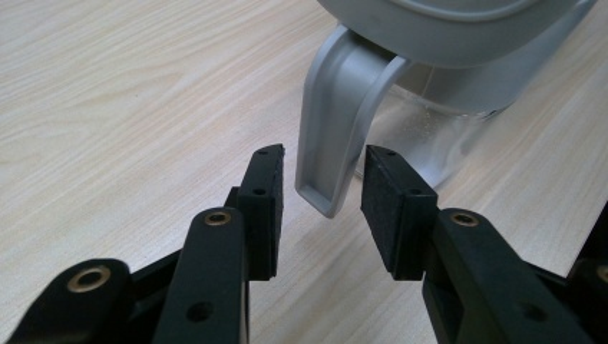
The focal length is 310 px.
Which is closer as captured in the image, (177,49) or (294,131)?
(294,131)

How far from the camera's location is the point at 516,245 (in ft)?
0.490

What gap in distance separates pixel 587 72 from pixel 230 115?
0.252 metres

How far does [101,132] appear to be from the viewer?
182mm

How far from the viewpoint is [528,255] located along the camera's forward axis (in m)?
0.147

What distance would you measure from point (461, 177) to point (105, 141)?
20.2cm

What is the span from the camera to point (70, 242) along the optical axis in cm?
14.6

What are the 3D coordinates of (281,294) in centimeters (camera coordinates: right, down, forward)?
(-1.0, 5.3, 13.5)

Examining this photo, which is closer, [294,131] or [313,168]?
[313,168]

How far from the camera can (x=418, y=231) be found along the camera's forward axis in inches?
3.14

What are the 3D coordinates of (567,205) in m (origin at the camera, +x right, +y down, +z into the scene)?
(0.138, 0.018, 0.162)

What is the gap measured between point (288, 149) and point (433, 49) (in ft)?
0.359

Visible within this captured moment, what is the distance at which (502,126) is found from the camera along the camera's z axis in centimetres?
19.1

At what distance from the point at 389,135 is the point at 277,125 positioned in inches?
2.62

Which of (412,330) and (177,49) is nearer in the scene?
(412,330)

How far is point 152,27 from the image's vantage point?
0.239 meters

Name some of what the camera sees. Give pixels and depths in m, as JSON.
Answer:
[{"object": "pitcher handle", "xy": [337, 129], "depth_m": 0.089}]

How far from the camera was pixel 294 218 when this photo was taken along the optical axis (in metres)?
0.155
